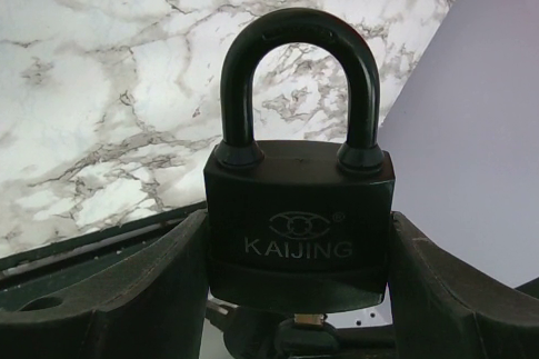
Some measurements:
Please check if the black arched-shackle metal padlock near <300, 208>'s width goes beyond 1 in. (yes/no)
yes
How long is it, the black arched-shackle metal padlock near <300, 208>? Use a full sentence.
The object referred to as the black arched-shackle metal padlock near <300, 208> is roughly 3.4 in long.
